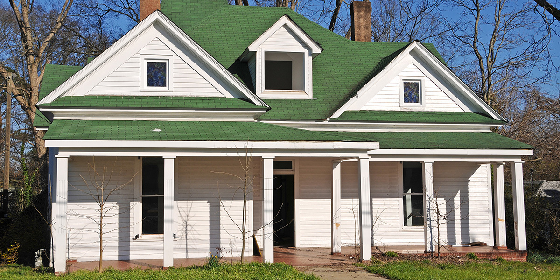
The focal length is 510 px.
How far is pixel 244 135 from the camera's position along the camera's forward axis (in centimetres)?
1283

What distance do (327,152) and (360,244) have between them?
2468 millimetres

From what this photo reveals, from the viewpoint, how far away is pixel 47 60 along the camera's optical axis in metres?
31.7

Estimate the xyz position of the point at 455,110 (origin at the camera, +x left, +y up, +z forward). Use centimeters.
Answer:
(-578, 96, 1675)

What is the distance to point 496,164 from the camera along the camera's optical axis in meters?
15.4

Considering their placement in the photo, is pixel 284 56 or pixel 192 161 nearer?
pixel 192 161

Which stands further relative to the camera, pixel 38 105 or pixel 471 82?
pixel 471 82

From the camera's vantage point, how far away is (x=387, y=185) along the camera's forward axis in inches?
627

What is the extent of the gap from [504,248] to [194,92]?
10.2 m

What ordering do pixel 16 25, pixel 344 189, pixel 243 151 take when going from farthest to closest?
pixel 16 25, pixel 344 189, pixel 243 151

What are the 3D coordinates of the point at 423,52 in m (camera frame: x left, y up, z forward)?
(-4.65, 2.81, 16.45)

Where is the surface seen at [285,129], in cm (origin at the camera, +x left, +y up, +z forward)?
(-15, 27, 1385)

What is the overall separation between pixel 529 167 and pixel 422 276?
96.4 ft

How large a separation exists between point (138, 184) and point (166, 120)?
6.21ft

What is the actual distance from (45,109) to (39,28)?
68.9ft

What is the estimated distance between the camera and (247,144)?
1247 centimetres

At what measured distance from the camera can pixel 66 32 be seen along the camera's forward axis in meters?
31.3

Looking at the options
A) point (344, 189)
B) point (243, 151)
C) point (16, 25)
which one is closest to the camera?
point (243, 151)

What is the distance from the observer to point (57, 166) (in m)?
12.0

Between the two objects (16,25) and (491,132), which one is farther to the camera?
(16,25)

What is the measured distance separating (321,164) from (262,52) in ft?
12.9

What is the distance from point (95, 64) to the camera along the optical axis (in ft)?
45.2

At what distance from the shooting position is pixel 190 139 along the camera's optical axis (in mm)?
12203
